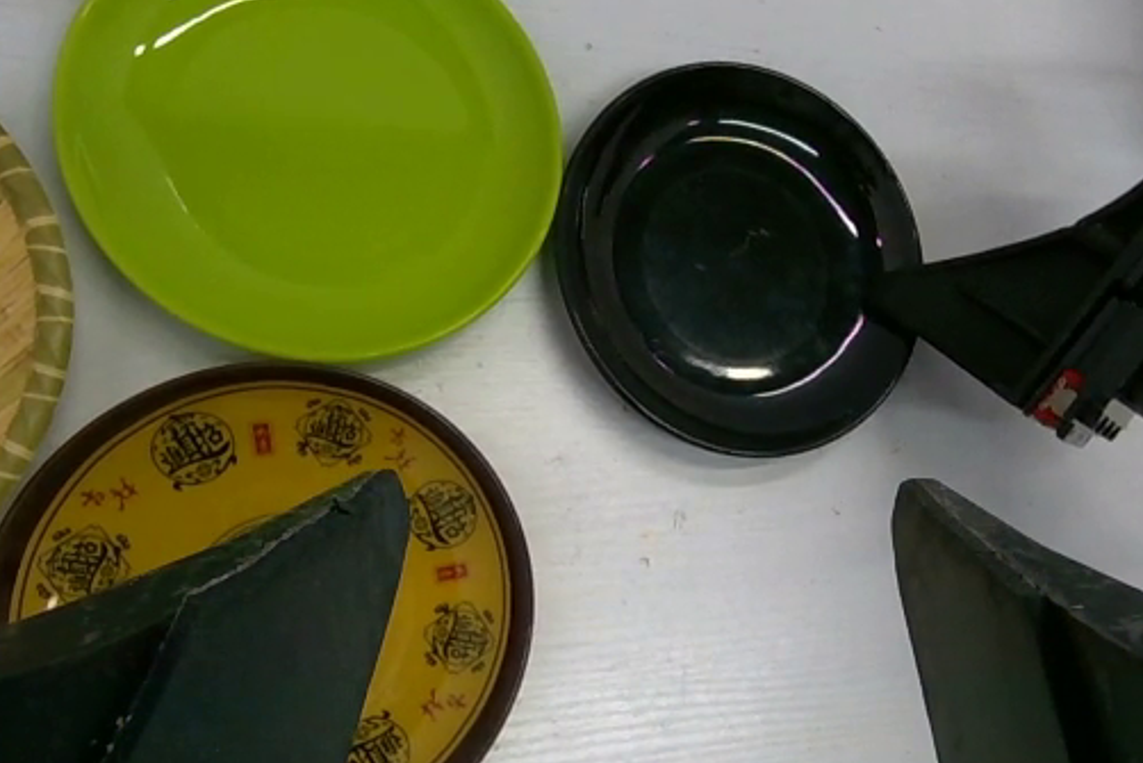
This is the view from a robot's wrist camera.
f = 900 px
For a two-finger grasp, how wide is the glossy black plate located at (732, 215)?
14.8 cm.

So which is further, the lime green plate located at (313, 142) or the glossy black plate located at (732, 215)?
The glossy black plate.

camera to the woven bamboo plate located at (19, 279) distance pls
24.5 cm.

